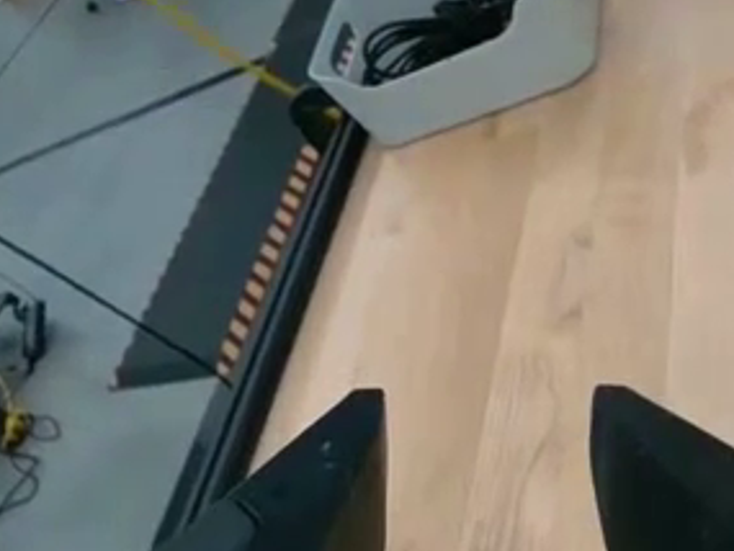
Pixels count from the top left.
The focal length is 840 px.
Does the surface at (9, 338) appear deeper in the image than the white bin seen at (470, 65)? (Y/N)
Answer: Y.
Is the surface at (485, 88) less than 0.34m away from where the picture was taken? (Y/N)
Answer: N.
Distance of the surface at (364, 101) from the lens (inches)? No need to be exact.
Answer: The surface at (364, 101) sits about 24in away.
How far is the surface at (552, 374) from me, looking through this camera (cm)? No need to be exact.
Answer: Close to 42cm.
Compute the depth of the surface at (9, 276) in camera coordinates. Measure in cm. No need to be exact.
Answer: Estimated at 307cm.
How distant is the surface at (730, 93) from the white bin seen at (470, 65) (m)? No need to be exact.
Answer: Roughly 0.17m in a straight line.
